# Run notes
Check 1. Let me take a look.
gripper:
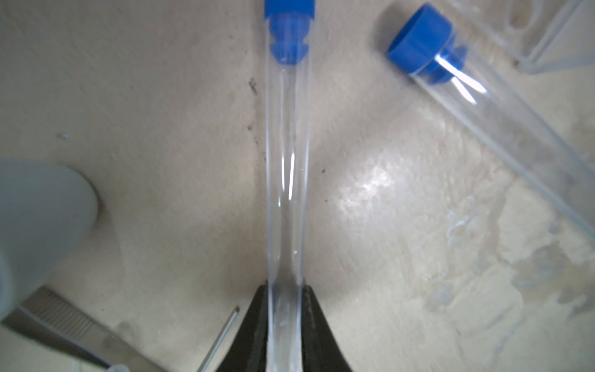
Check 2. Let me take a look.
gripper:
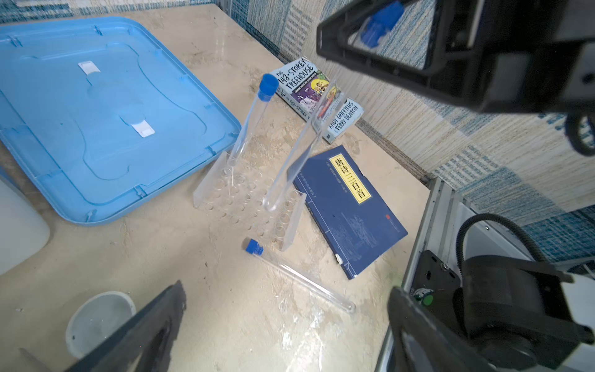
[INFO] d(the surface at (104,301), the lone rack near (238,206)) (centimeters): 16
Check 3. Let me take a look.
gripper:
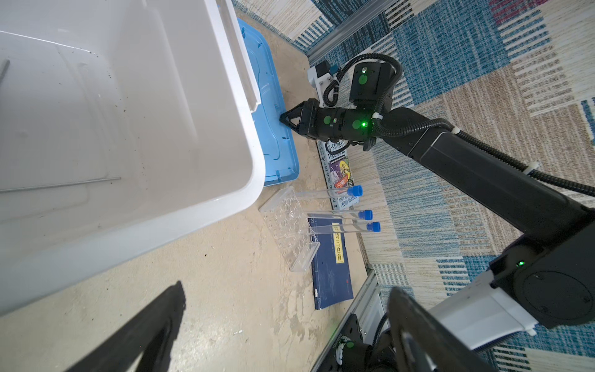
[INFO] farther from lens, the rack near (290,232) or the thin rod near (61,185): rack
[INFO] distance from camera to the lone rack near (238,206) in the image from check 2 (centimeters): 30
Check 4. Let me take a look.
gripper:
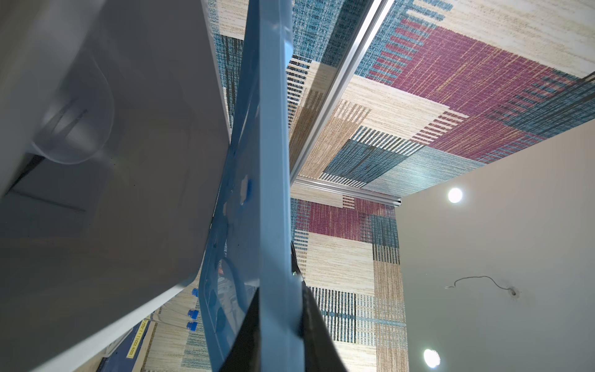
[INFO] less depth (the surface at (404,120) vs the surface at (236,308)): surface at (236,308)
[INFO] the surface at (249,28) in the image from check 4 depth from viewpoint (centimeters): 11
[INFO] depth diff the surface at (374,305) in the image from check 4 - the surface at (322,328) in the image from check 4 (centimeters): 79
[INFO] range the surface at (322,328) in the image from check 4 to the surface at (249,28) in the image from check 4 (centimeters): 13
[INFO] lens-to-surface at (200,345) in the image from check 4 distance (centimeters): 71
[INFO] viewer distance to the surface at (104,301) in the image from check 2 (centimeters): 18
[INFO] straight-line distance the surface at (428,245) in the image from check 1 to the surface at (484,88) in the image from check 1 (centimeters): 6
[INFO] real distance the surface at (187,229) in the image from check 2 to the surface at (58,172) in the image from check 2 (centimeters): 16
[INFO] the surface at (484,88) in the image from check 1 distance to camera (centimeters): 8
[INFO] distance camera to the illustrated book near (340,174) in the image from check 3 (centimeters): 62
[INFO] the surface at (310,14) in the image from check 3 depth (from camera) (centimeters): 59
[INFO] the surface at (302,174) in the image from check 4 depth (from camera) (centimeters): 96
